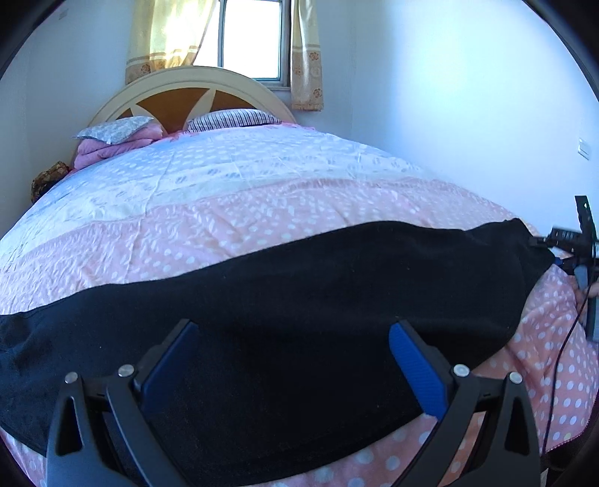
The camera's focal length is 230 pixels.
What's the z-distance of the pants at (x=299, y=284) from the camera in centimeters? Answer in a sentence. The pants at (x=299, y=284) appear at a camera distance of 15.7 cm.
Tell me the distance from the viewpoint to point (x=194, y=309). Report lengths in centimeters. Answer in a sentence. Point (x=194, y=309) has a depth from the camera of 13.4 cm.
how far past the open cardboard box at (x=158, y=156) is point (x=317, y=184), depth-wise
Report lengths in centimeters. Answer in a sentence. There isn't an open cardboard box in this view.
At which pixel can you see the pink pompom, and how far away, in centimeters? I'd need a view that shows the pink pompom, and this one doesn't.
